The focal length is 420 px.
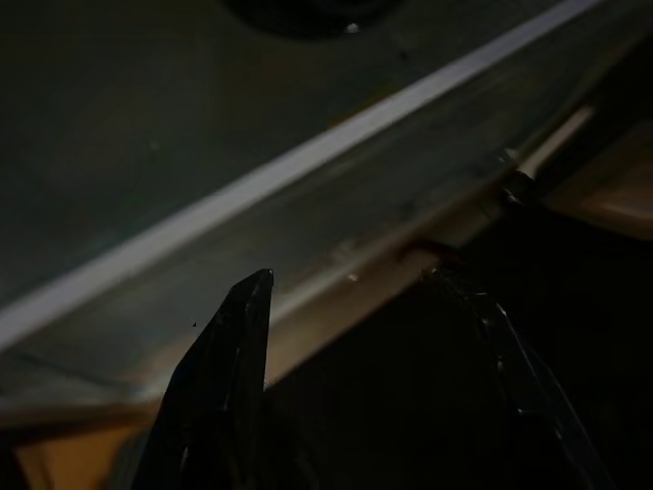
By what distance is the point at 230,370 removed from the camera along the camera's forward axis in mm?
74

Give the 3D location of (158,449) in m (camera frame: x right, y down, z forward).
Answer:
(-0.026, 0.031, 0.063)

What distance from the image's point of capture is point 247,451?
0.07m

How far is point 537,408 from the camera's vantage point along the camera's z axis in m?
0.07

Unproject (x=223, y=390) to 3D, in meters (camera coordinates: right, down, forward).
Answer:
(-0.018, 0.025, 0.070)

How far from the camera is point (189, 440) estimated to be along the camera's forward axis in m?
0.07

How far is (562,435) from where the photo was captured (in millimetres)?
65

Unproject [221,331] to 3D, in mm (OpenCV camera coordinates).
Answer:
(-21, 17, 82)

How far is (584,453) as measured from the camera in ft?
0.21

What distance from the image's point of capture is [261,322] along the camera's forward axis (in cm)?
9.5

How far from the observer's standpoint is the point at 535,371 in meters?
0.08

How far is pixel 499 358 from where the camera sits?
0.08 m
